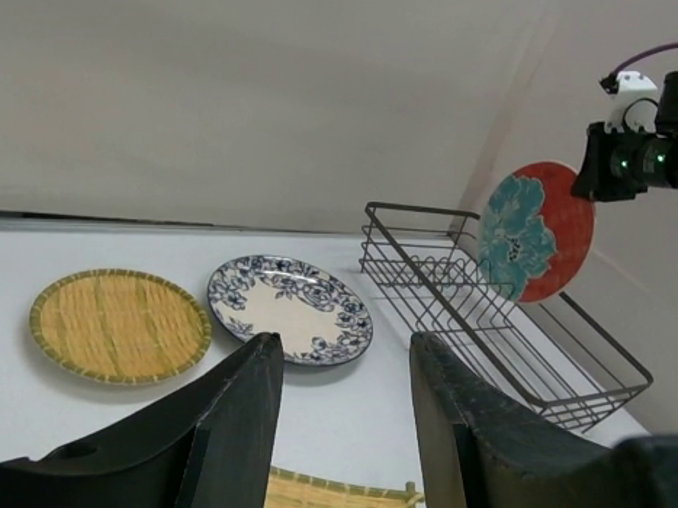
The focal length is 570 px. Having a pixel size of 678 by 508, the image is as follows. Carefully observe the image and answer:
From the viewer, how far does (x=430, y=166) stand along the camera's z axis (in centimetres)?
104.5

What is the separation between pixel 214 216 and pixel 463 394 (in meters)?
0.81

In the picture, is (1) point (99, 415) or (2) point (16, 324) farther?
(2) point (16, 324)

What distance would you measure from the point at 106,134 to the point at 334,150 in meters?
0.34

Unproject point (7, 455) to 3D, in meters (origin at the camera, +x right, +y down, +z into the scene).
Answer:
(-0.265, 0.161, 0.456)

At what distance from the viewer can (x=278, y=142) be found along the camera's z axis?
0.86 m

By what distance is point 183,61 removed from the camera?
0.72m

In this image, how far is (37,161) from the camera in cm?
70.4

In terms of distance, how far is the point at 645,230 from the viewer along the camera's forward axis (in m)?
0.86

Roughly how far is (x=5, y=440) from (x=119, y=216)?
391 millimetres

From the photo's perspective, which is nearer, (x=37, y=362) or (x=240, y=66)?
(x=37, y=362)

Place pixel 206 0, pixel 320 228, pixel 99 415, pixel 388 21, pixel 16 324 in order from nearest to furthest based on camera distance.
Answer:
pixel 99 415, pixel 16 324, pixel 206 0, pixel 388 21, pixel 320 228

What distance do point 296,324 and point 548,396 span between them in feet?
1.25

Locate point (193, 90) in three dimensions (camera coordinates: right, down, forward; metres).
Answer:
(-0.186, -0.210, 0.749)

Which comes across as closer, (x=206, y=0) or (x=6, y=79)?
(x=6, y=79)

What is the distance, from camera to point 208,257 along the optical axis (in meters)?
0.79

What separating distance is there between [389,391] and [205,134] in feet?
1.39

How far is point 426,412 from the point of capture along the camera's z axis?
11.0cm

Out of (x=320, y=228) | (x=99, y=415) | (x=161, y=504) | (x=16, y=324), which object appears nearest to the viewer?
(x=161, y=504)

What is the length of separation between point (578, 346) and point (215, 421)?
37.90 inches

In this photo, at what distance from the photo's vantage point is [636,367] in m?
0.80

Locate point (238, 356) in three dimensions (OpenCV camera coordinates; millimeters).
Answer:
(-22, 22, 123)

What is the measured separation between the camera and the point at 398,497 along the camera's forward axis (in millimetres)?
531
